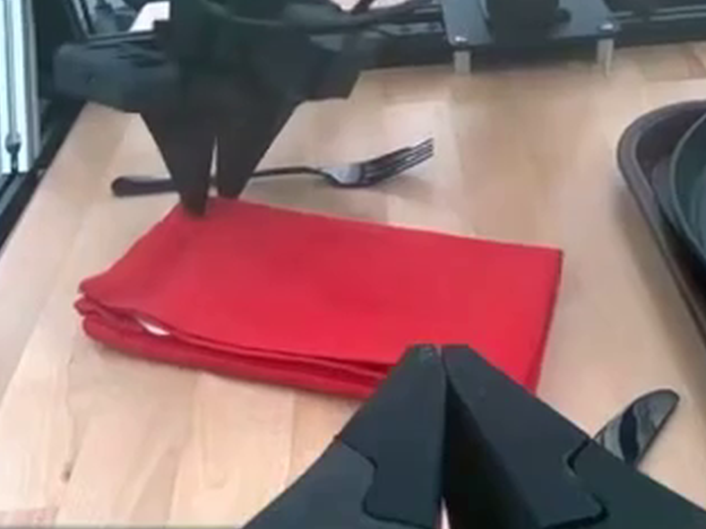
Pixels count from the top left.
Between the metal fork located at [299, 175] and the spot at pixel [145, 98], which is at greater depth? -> metal fork located at [299, 175]
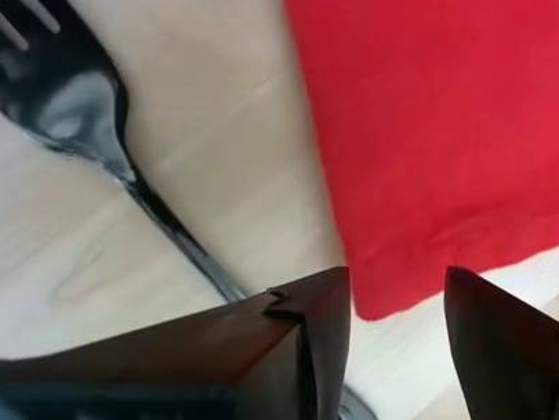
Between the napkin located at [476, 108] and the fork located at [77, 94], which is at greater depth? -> napkin
